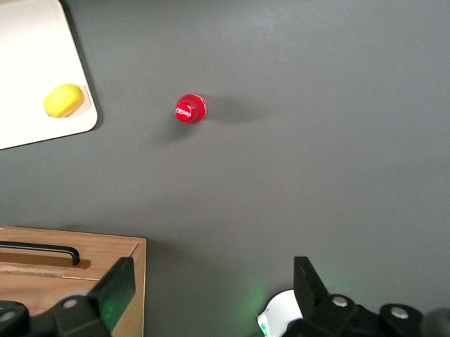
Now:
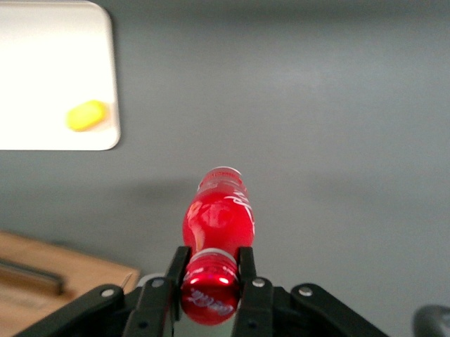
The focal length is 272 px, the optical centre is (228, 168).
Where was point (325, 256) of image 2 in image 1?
[316, 190]
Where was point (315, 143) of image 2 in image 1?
[282, 81]
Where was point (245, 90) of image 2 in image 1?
[204, 44]
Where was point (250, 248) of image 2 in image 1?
on the gripper
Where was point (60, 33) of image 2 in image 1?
[19, 27]
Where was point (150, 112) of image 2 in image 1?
[121, 86]
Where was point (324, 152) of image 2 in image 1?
[293, 88]
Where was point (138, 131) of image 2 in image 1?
[114, 106]
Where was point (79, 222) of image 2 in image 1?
[81, 204]
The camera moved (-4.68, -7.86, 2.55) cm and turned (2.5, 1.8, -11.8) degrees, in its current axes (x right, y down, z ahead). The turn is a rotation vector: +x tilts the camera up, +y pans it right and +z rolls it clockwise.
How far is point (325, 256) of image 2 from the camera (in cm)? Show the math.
In image 1: (316, 190)
Lens distortion: small
With the camera's turn undone = (316, 190) rotated by (-2.5, -1.8, 11.8) degrees = (300, 218)
Shift in y = 218 - 256 = -38 px
Pixels from centre = 218 - 168 = 50 px
Depth = (focal length × move down - pixels from centre × move ahead) / shift = (272 × (-7.86) - 50 × 2.55) / (-38) = (-2137.92 - 127.5) / (-38) = -2265.42 / (-38) = 59.6 cm
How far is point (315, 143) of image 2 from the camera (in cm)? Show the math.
In image 1: (282, 81)
Lens distortion: small
With the camera's turn undone = (282, 81) rotated by (-2.5, -1.8, 11.8) degrees = (288, 106)
Shift in y = 106 - 143 = -37 px
Pixels from centre = 106 - 168 = -62 px
Depth = (focal length × move down - pixels from centre × move ahead) / shift = (272 × (-7.86) - (-62) × 2.55) / (-37) = (-2137.92 - (-158.1)) / (-37) = -1979.82 / (-37) = 53.5 cm
